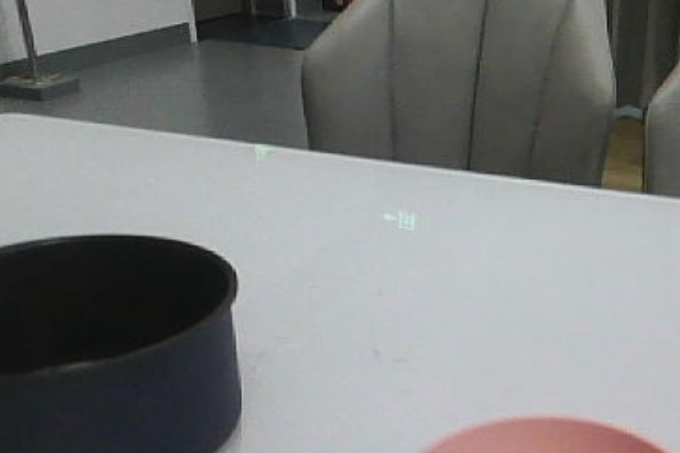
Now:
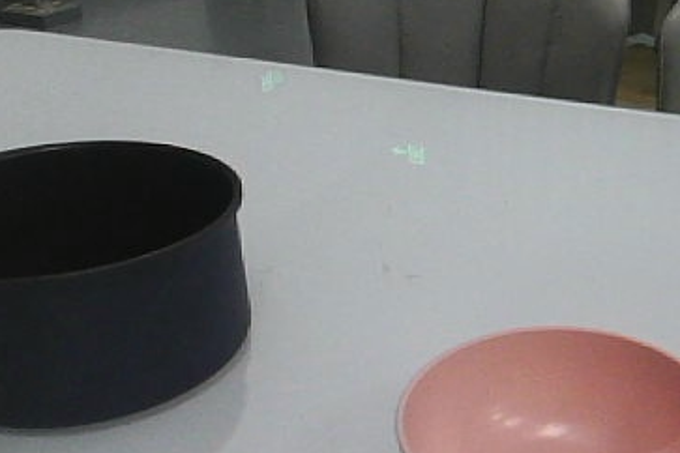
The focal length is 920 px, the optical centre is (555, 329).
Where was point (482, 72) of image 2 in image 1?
[472, 153]
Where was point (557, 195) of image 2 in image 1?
[544, 278]
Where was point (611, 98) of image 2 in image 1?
[598, 177]
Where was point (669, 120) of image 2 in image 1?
[654, 202]
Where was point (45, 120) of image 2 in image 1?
[44, 204]
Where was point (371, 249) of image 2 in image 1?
[362, 333]
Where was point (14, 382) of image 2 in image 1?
out of view
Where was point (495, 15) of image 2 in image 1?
[485, 97]
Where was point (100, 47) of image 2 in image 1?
[99, 130]
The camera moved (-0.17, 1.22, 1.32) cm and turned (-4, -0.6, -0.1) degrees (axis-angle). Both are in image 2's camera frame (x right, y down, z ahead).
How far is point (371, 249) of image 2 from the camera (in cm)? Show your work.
Match in image 1: (362, 333)
Lens distortion: small
With the camera's turn undone = (362, 333) rotated by (4, 0.6, 0.1) degrees = (372, 268)
Disparity in y = 268 - 249 = 19 px
Pixels from centre = 268 - 329 = -61 px
Depth = (focal length · move down - pixels from centre · move ahead) / disparity = (920 · 1.22 - (-61) · 1.32) / 19 = (1122.4 - (-80.52)) / 19 = 1202.92 / 19 = 63.3 cm
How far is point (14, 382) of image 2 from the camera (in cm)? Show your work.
Match in image 1: out of view, so can't triangulate
Depth by eye ≈ 43.1 cm
